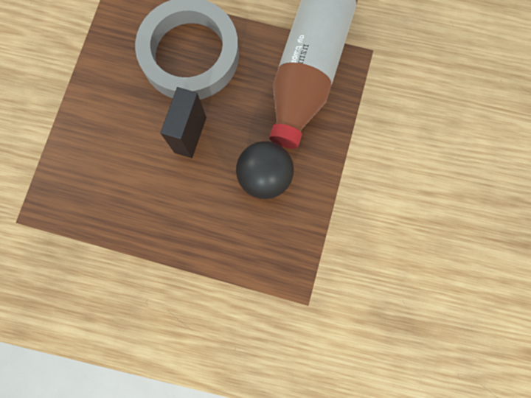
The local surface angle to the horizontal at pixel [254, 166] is 21 deg.
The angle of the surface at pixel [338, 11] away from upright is 63 deg.
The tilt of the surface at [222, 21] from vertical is 90 deg.
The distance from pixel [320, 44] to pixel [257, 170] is 13.9 cm.
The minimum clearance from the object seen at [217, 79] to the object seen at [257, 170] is 7.8 cm.
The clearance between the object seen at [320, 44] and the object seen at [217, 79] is 4.7 cm.
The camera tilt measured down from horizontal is 79 deg.
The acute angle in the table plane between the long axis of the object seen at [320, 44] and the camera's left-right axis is 72 deg.
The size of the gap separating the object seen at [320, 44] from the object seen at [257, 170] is 0.4 cm.
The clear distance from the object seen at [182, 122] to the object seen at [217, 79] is 1.4 cm.
